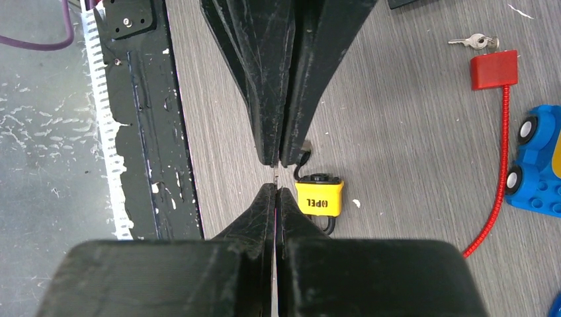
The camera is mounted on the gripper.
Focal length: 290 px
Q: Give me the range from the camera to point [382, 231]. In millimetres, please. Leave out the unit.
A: 306
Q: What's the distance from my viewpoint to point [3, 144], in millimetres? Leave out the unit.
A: 435
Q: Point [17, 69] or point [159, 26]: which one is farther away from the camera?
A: point [17, 69]
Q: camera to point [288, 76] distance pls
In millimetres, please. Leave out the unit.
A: 94
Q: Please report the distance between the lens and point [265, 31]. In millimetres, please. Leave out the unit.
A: 79
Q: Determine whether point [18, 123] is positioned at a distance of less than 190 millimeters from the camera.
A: Nope.
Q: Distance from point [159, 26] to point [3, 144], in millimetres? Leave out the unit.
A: 315
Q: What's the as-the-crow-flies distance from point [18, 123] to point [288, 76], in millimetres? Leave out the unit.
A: 522
